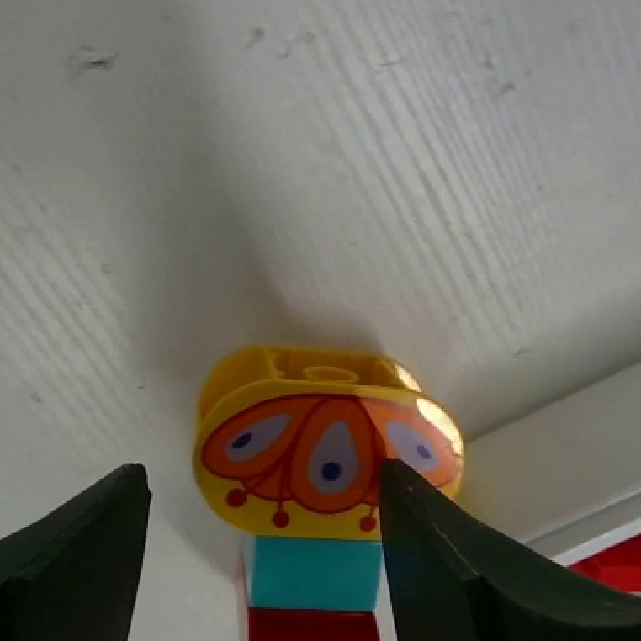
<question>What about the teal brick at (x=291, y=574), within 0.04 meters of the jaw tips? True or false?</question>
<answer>true</answer>
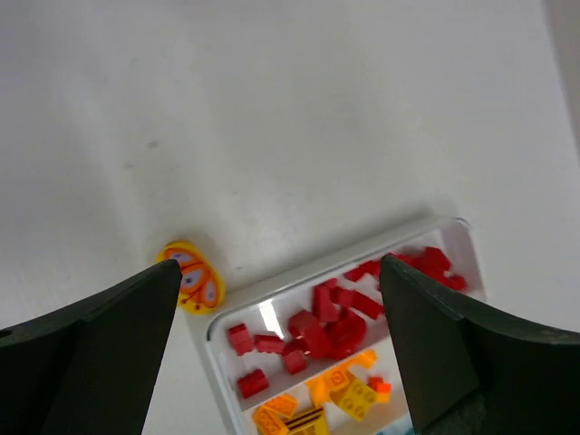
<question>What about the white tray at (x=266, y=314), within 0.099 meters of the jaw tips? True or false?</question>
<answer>false</answer>
